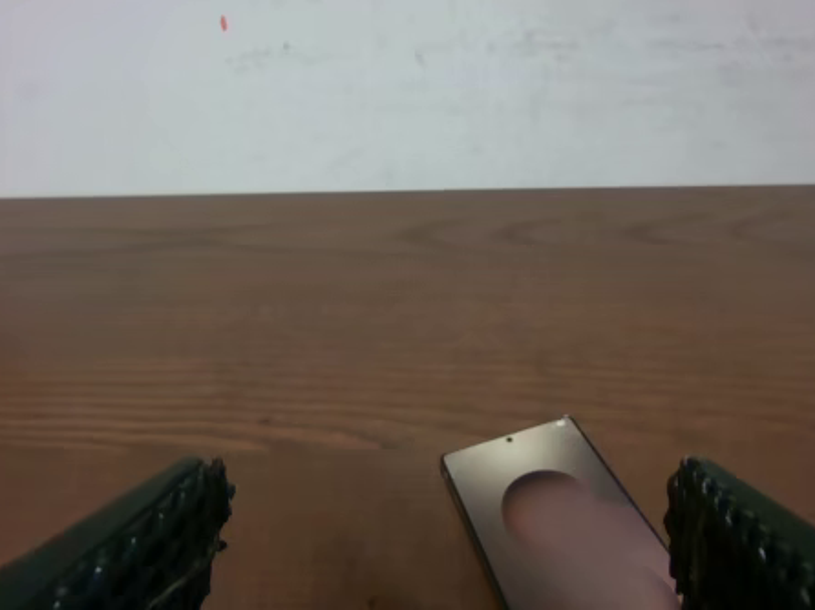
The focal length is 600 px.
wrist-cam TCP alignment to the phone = 5.5 cm right, 15.0 cm down
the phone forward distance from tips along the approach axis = 11.1 cm
